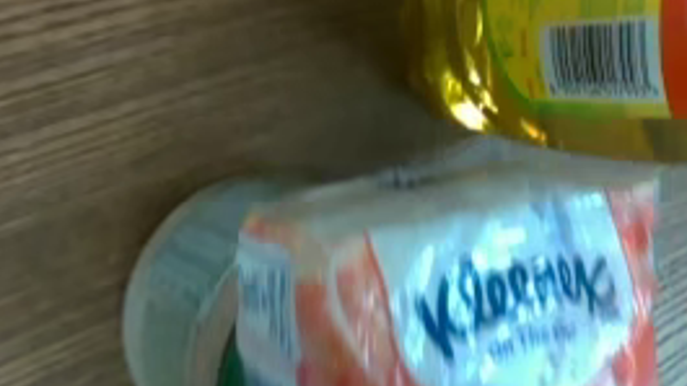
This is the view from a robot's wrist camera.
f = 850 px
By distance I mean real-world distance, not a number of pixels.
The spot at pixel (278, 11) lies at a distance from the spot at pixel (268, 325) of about 11.6 cm.
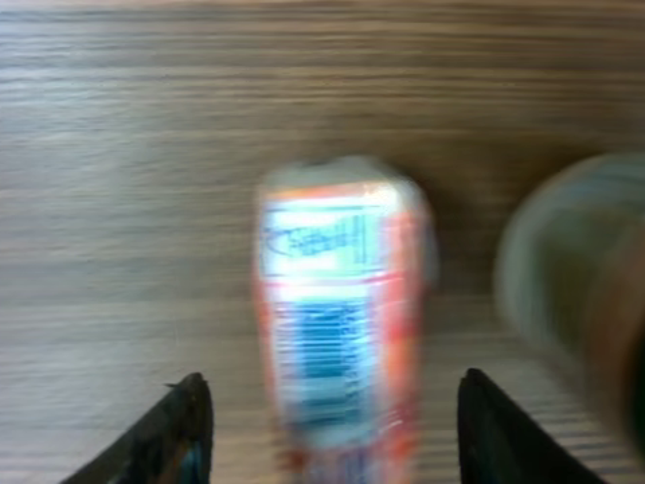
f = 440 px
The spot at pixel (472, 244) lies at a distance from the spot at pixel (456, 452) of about 7.2 cm.
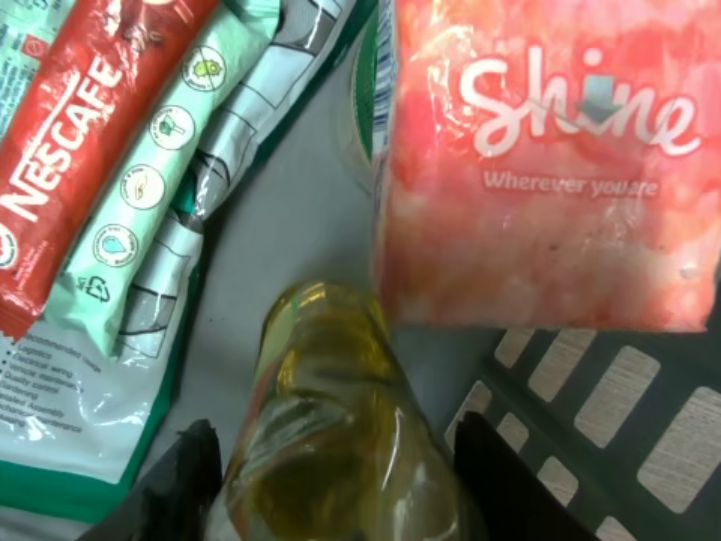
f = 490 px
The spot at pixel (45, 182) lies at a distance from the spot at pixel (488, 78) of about 11.4 cm.
